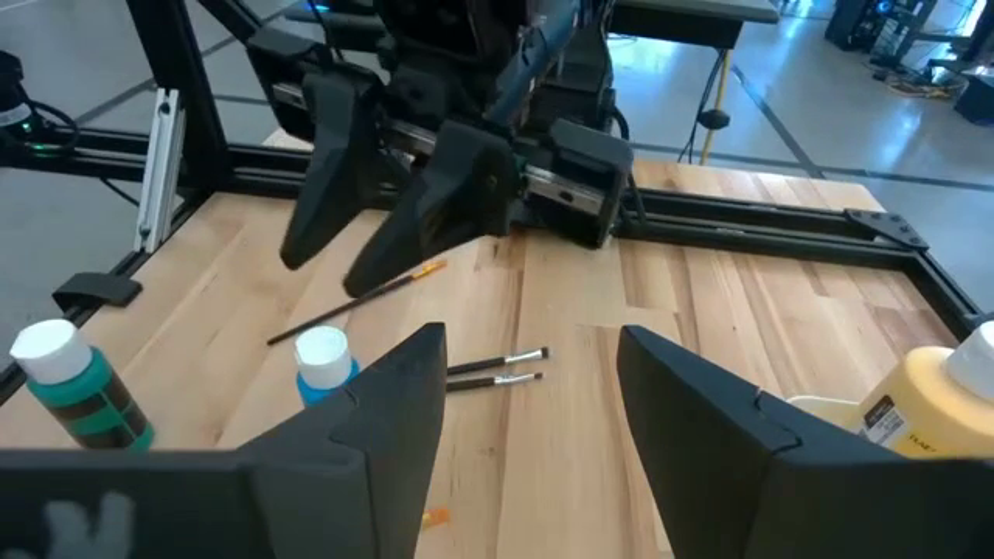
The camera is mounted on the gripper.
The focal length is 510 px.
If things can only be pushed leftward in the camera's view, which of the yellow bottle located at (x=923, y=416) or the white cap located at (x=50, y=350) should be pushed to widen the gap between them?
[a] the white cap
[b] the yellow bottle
a
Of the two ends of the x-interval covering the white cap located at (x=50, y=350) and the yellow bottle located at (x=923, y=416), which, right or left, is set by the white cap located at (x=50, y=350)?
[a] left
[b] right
a
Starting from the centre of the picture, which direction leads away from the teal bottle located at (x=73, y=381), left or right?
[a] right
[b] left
a
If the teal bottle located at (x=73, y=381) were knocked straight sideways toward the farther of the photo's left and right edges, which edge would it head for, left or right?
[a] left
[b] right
b
